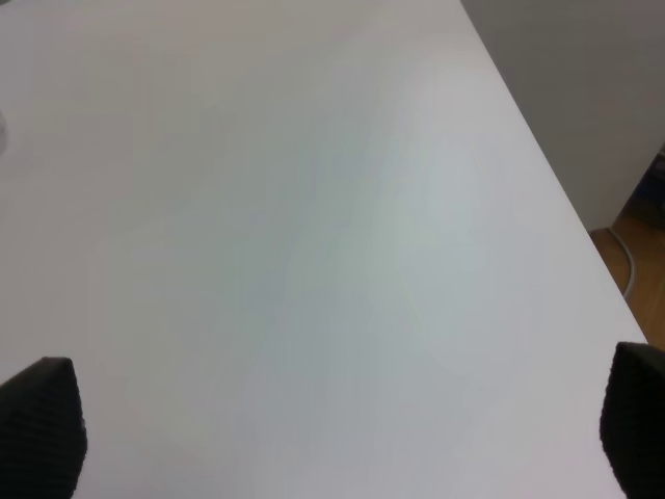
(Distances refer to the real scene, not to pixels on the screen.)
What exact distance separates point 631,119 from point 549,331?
748 millimetres

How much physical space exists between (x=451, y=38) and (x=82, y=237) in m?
0.37

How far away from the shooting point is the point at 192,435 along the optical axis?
33.9cm

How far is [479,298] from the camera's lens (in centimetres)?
40.4

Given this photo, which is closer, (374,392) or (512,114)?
(374,392)

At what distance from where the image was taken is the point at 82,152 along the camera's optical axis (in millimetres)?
469

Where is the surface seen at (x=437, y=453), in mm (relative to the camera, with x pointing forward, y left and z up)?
(340, -55, -109)

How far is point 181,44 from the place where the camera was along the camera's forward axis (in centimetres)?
55.8

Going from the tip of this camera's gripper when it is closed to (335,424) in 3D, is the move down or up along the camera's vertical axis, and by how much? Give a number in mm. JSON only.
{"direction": "down", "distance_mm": 66}

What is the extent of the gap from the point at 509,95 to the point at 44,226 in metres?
0.38

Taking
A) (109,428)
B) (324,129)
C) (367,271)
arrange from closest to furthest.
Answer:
(109,428) → (367,271) → (324,129)

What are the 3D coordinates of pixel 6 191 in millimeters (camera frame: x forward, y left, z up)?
(442, 227, 40)

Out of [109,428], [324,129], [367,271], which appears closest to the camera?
[109,428]

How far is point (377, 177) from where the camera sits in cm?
46.9

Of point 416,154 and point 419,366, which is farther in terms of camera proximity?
point 416,154

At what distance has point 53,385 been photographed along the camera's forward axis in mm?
103

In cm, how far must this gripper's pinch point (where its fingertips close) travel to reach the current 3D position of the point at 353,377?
24.9

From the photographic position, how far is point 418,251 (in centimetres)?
42.6

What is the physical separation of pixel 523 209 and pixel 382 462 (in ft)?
0.70

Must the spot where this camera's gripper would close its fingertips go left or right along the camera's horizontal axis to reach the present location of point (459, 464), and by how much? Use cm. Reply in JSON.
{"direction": "right", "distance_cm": 6.4}

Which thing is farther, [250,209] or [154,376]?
[250,209]

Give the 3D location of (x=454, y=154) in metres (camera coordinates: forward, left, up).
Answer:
(0.489, -0.092, 0.074)

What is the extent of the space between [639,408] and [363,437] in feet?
0.80

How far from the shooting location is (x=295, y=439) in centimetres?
34.1

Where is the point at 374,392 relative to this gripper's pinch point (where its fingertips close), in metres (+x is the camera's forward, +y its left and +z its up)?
(0.240, -0.020, -0.051)

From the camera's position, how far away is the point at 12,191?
442mm

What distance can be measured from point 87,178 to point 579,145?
834mm
